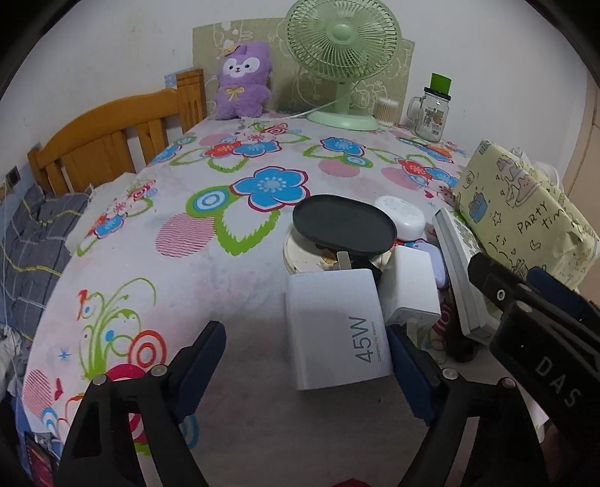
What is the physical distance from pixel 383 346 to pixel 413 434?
0.192 ft

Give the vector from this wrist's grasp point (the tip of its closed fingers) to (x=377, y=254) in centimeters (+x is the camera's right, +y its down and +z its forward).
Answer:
(4.7, -3.9, 0.8)

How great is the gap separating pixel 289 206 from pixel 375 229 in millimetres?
88

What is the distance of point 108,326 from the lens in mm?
114

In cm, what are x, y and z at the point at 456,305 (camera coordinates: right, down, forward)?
(11.0, 3.1, 13.7)

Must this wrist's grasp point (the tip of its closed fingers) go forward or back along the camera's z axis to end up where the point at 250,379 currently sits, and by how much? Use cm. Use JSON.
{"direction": "back", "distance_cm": 2.3}

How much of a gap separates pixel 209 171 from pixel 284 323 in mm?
221

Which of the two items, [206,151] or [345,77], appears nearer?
[206,151]

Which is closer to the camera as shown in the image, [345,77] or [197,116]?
[345,77]

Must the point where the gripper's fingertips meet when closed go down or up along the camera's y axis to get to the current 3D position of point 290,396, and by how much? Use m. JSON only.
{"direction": "down", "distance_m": 0.034}

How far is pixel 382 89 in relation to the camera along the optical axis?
478 mm

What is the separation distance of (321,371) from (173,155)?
0.37 meters

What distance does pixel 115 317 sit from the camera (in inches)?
4.70

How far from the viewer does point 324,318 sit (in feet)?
0.34

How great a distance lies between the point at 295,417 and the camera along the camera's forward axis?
0.10 m

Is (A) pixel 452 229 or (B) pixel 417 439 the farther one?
(A) pixel 452 229

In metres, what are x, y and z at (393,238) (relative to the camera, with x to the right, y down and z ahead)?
(0.062, -0.016, 0.149)

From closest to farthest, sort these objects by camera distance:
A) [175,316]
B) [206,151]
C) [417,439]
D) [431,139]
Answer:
[417,439]
[175,316]
[206,151]
[431,139]

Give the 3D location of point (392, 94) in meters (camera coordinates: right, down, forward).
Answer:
(0.251, -0.469, 0.484)

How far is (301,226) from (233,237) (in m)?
0.06

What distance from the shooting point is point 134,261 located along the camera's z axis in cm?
15.4

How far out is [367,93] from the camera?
491 millimetres

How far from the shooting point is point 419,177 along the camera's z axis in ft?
0.94

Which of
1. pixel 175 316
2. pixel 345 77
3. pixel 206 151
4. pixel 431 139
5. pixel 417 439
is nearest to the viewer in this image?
pixel 417 439

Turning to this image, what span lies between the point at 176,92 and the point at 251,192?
509mm

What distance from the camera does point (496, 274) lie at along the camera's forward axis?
3.36 inches

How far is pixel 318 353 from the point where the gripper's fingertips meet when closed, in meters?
0.04
